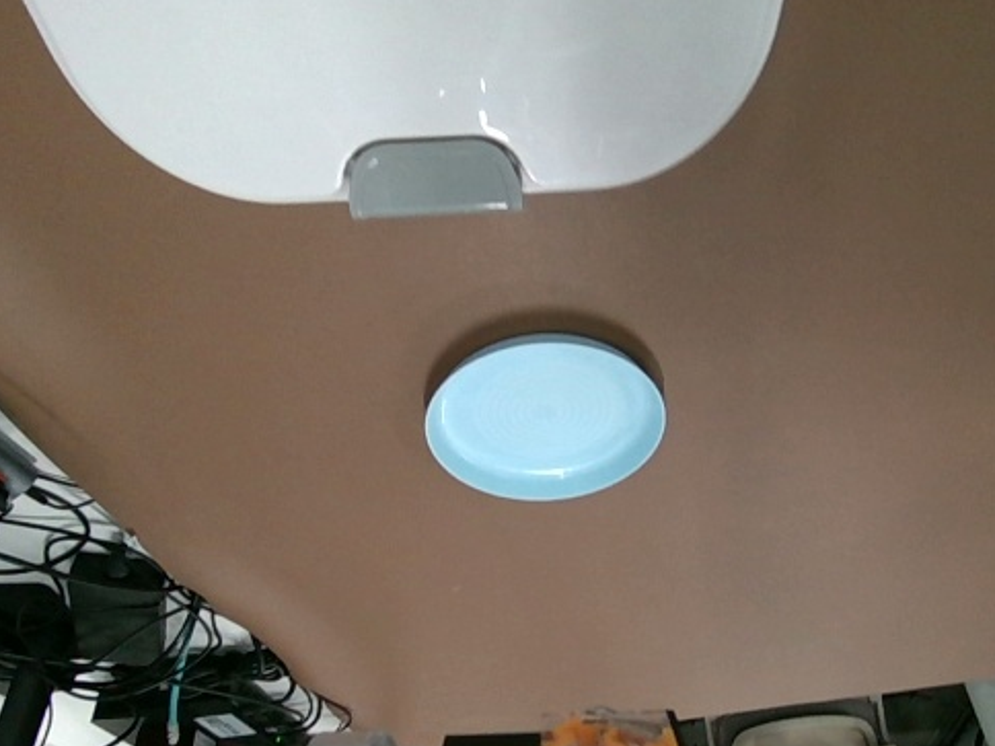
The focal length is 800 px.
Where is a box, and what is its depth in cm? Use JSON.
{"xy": [403, 79], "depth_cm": 26.4}
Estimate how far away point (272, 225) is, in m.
0.487
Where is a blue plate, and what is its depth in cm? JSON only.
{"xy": [547, 416], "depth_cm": 64.4}
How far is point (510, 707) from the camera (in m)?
1.176
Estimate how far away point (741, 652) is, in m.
1.060
